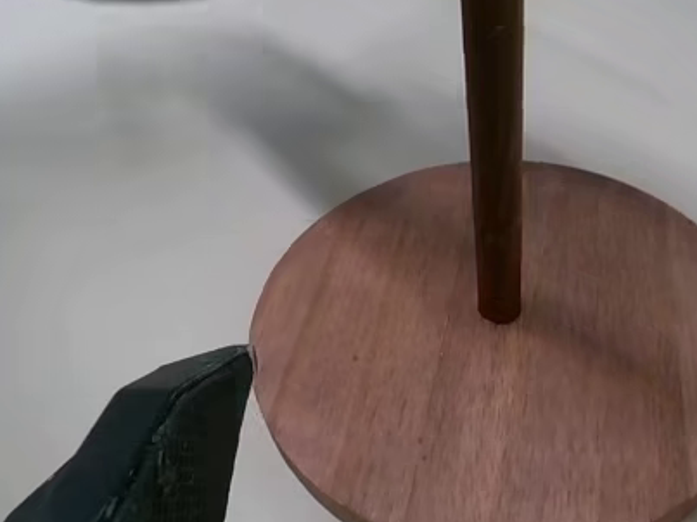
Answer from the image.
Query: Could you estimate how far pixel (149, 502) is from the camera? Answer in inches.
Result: ~2.6 inches.
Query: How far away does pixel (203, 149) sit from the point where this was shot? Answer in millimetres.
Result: ~274 millimetres.
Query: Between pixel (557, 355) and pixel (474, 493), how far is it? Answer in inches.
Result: ~1.7 inches.
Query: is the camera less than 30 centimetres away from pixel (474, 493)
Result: Yes.
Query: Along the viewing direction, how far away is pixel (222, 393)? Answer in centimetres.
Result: ~8.9 centimetres.
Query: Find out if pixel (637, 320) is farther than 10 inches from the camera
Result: No.
